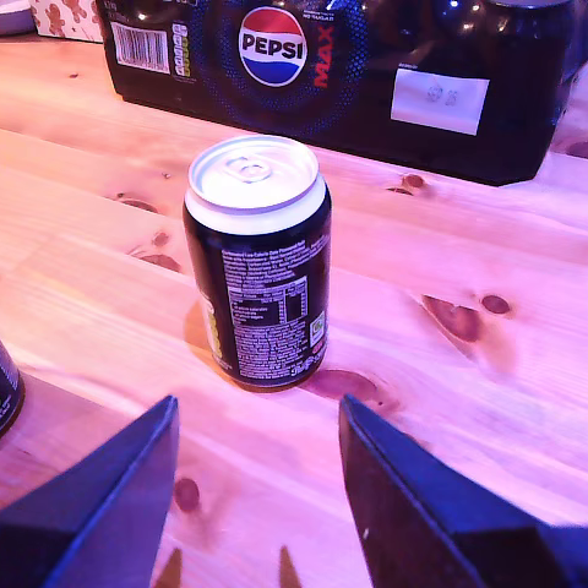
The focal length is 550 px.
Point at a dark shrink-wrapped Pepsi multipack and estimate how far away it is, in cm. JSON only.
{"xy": [363, 75], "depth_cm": 39.5}
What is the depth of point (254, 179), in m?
0.223
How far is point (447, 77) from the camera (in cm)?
36.5
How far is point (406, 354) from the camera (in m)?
0.297
